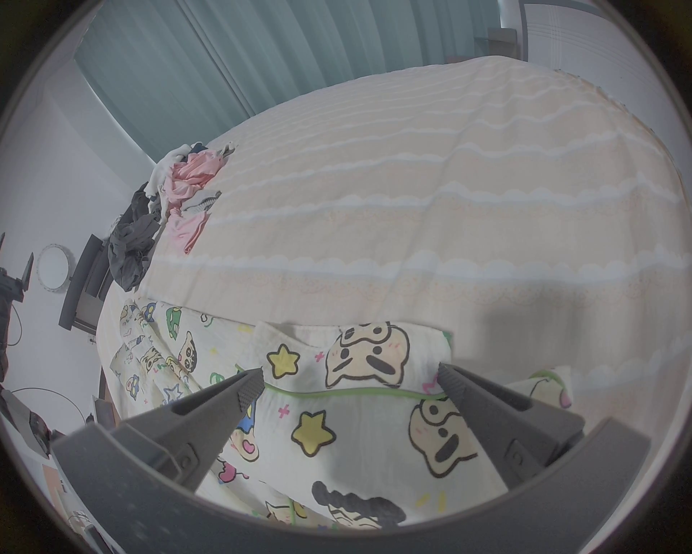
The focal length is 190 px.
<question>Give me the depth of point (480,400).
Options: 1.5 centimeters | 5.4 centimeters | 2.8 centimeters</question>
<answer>5.4 centimeters</answer>
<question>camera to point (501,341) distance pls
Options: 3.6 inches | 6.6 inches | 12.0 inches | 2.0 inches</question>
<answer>3.6 inches</answer>
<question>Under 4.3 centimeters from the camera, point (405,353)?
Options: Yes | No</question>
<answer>No</answer>
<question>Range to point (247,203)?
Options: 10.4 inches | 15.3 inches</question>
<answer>10.4 inches</answer>
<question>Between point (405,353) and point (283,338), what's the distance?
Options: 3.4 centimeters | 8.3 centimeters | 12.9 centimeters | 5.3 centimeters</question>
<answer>8.3 centimeters</answer>
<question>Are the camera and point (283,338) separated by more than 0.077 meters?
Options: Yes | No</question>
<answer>Yes</answer>
